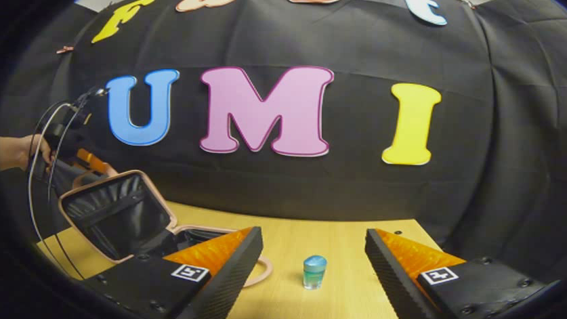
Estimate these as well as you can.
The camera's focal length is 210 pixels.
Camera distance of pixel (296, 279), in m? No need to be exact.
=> Approximately 0.39 metres.
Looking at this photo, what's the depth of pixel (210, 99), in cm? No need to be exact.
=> Approximately 53 centimetres.
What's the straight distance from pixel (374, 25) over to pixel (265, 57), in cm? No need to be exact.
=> Approximately 33 centimetres.
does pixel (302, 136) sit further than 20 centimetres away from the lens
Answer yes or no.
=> Yes.
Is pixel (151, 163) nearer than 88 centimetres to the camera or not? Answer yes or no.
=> Yes.
